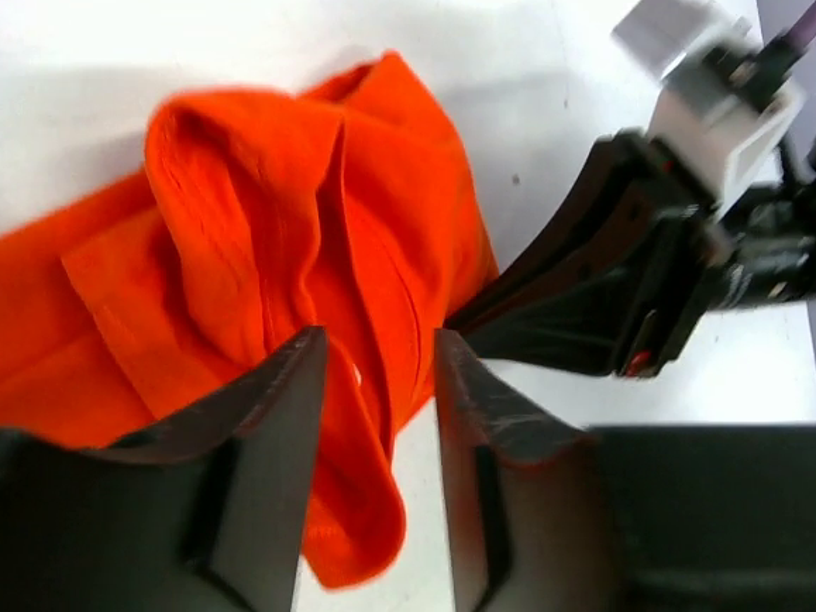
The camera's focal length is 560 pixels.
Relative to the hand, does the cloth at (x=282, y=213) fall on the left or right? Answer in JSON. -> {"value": "left"}
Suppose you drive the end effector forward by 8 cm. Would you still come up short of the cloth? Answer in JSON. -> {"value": false}
